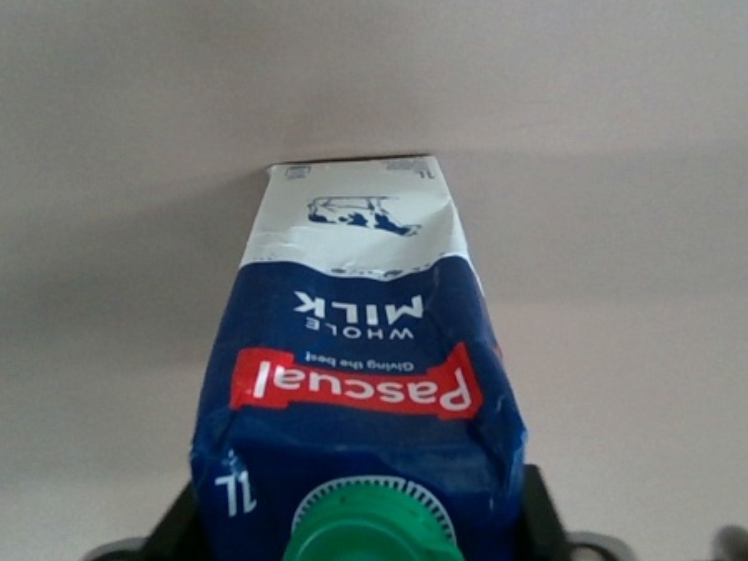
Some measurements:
- distance gripper fingertips→the milk at <359, 370> (mm)?
- Roughly 36 mm.
